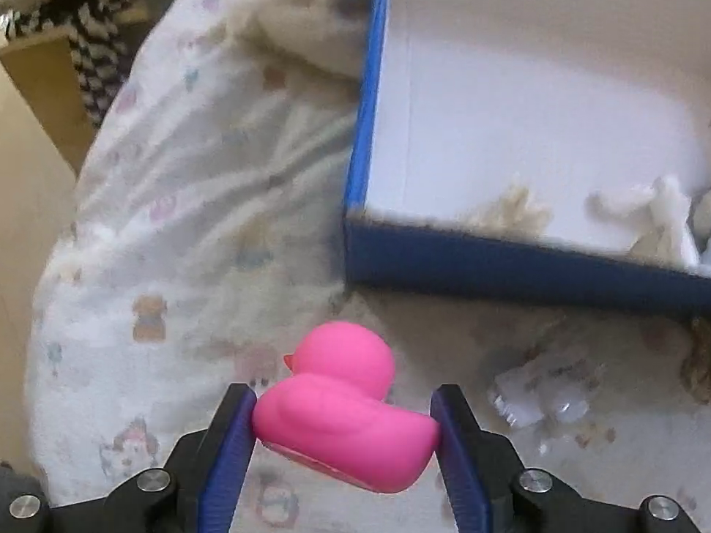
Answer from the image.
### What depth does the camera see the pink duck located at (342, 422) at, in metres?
About 0.099 metres

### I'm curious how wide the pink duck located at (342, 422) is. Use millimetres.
About 40 millimetres

